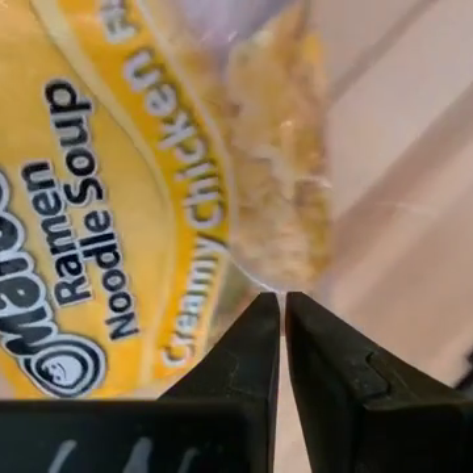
How far do the fingertips need to slide left or right to match up with the yellow packet at (103, 197)? Tell me briefly.
=> 1.7 in left, approximately.
